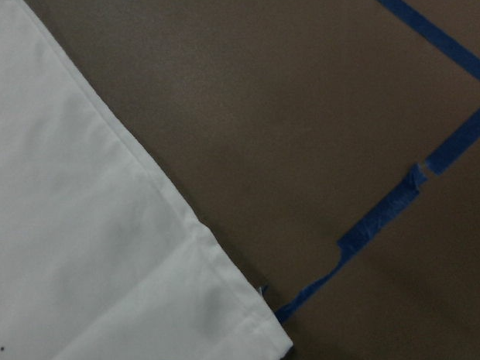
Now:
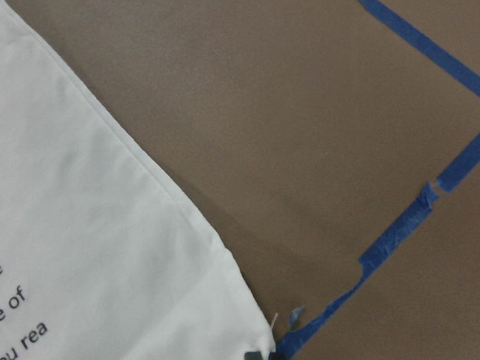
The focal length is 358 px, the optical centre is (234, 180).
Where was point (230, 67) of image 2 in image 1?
[214, 38]
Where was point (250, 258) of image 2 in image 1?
[221, 236]
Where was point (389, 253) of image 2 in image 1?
[370, 236]
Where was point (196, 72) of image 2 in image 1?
[179, 42]
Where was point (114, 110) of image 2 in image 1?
[91, 77]
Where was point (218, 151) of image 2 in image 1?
[196, 122]
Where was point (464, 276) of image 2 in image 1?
[452, 264]
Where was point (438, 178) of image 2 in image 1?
[427, 159]
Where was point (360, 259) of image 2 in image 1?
[339, 242]
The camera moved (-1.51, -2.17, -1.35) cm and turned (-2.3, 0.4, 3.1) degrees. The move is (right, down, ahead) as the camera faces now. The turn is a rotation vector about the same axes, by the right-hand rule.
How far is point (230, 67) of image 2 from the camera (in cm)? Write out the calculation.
Match in image 1: (214, 38)
Lens distortion: small
Corrected for the turn = (214, 38) rotated by (2.3, -0.4, -3.1) degrees = (203, 22)
Disparity in y = 22 − 67 = -45 px
Pixels from centre = 22 − 180 = -158 px
Depth = (focal length × move down − pixels from centre × move ahead) / disparity = (358 × (-2.17) − (-158) × (-1.35)) / (-45) = (-776.86 − 213.3) / (-45) = -990.16 / (-45) = 22.0 cm
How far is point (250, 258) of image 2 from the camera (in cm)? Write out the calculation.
Match in image 1: (221, 236)
Lens distortion: small
Corrected for the turn = (221, 236) rotated by (2.3, -0.4, -3.1) degrees = (221, 222)
Disparity in y = 222 − 258 = -36 px
Pixels from centre = 222 − 180 = 42 px
Depth = (focal length × move down − pixels from centre × move ahead) / disparity = (358 × (-2.17) − 42 × (-1.35)) / (-36) = (-776.86 − (-56.7)) / (-36) = -720.16 / (-36) = 20.0 cm
